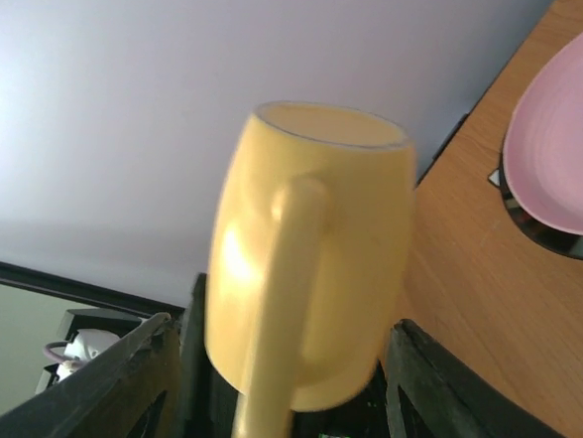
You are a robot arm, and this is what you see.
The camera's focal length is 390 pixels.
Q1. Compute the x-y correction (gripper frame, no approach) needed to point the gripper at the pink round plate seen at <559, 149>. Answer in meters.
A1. Right by 0.259m and down by 0.055m

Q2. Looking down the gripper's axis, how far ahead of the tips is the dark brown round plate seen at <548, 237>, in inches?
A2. Approximately 8.4in

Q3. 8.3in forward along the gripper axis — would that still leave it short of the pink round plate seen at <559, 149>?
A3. Yes

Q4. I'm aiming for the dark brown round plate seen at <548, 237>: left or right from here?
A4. Right

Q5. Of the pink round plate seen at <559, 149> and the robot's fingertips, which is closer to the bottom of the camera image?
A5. The robot's fingertips

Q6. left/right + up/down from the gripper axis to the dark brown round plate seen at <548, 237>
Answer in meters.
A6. Right by 0.229m and down by 0.113m

